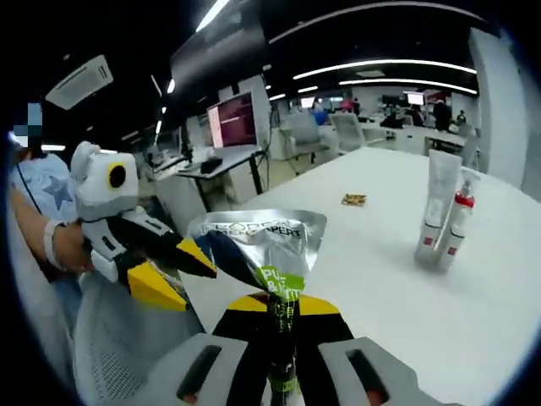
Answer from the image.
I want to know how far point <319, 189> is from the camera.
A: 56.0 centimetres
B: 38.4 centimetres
A: 56.0 centimetres

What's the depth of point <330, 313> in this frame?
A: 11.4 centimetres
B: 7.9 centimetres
B: 7.9 centimetres

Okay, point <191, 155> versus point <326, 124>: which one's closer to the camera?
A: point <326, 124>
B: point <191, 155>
B: point <191, 155>

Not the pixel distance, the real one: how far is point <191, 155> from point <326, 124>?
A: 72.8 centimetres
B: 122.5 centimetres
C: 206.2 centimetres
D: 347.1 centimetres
C: 206.2 centimetres

